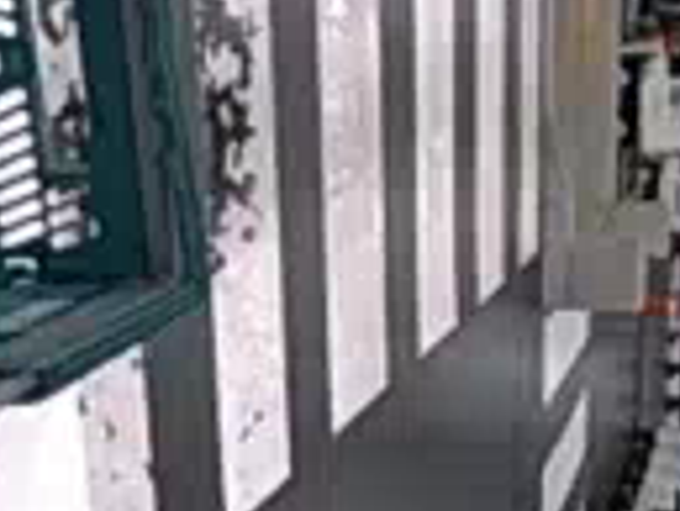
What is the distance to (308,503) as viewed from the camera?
318.5cm

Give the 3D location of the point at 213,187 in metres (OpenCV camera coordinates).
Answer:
(-0.284, -0.147, 2.560)

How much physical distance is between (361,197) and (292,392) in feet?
2.466

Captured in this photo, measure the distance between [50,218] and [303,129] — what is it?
2.625 metres

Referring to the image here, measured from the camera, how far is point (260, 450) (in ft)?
9.336

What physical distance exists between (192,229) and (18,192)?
0.254ft

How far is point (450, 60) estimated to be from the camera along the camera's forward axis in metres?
4.474

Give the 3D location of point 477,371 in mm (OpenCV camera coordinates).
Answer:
(609, 531, 5171)

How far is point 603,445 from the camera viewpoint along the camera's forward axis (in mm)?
9904

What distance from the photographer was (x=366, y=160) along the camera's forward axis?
3.562 meters

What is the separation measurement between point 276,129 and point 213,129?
14.47 inches

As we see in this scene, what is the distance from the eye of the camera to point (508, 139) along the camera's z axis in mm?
5608

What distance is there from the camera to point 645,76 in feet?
29.162

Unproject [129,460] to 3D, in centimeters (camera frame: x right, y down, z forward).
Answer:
(-41.9, 40.8, 222.0)

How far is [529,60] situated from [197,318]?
3.876 m

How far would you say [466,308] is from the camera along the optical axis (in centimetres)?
489.3

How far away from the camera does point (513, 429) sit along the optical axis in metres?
6.046
